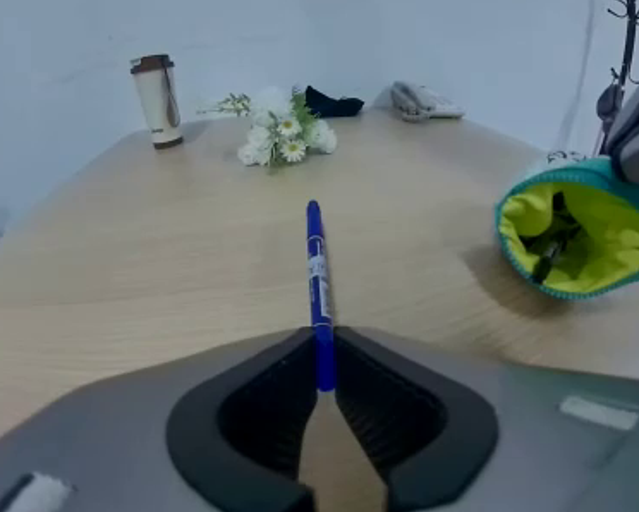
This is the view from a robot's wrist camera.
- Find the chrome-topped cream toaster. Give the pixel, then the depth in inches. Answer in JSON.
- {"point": null, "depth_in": null}
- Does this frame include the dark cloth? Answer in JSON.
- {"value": true}
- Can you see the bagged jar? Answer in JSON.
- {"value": false}
